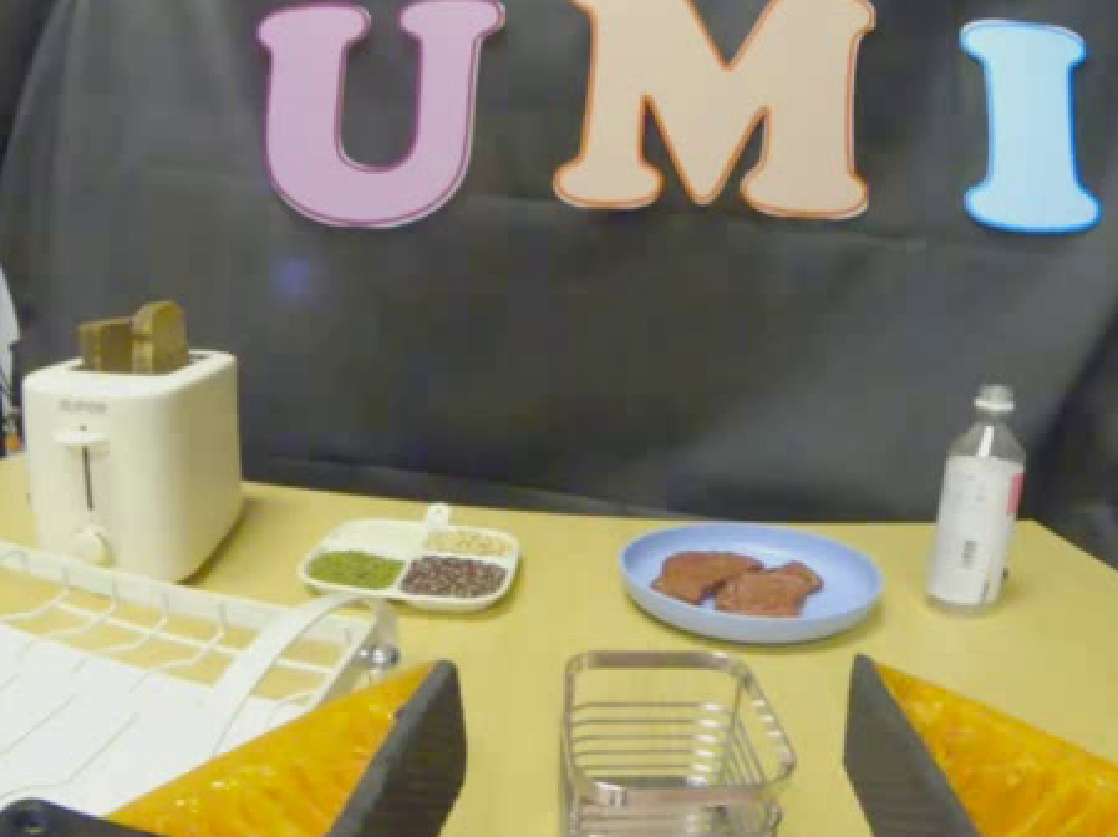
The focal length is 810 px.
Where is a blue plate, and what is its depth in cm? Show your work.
Position in the image: (661, 549)
Edges: (626, 584), (882, 584)
Size in pixels = 882 - 626 = 256 px
True size ≈ 20.1 cm
Depth = focal length * true size / size in pixels = 810 * 20.1 / 256 = 63.6 cm
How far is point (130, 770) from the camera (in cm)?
26.4
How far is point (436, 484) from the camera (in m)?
0.91
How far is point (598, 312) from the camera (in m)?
0.89
